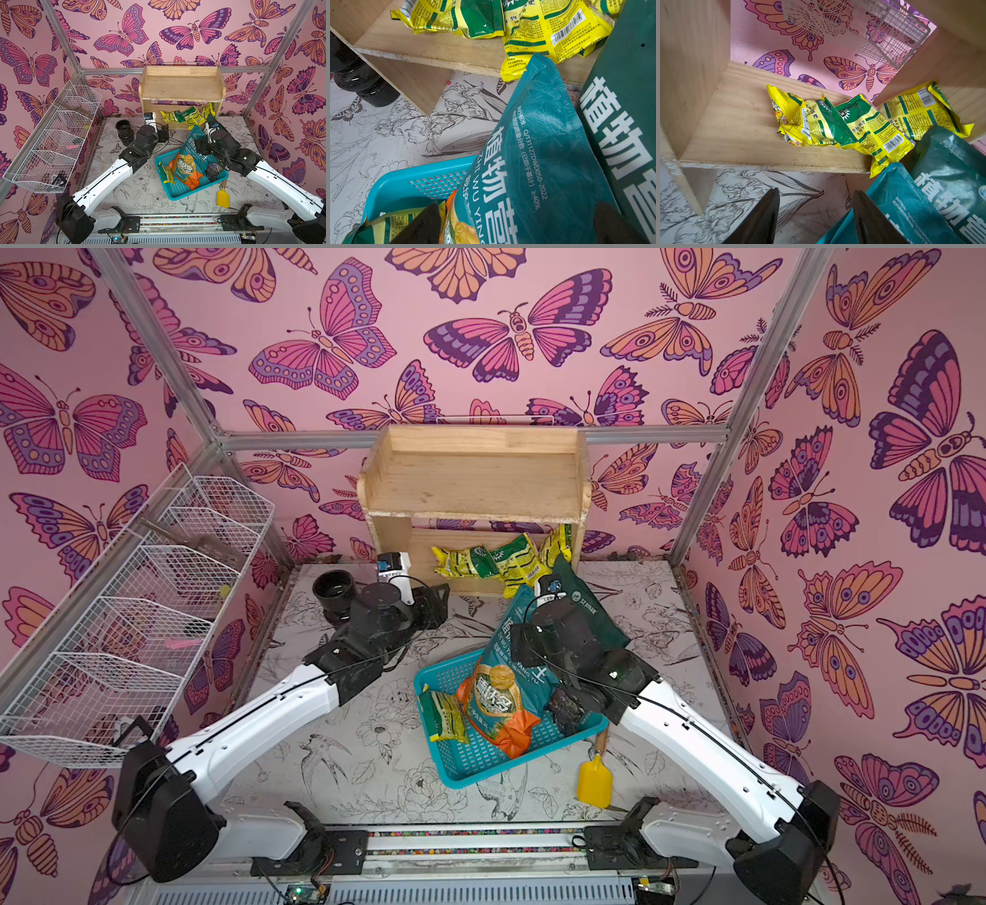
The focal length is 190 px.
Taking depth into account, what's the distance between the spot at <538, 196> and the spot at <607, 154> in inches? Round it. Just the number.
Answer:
2
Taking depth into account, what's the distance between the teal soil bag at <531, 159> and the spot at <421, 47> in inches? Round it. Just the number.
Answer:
8
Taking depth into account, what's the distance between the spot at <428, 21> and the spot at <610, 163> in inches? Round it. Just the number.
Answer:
9
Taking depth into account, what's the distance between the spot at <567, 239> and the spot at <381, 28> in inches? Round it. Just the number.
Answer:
13
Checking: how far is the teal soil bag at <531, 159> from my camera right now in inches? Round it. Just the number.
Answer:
6
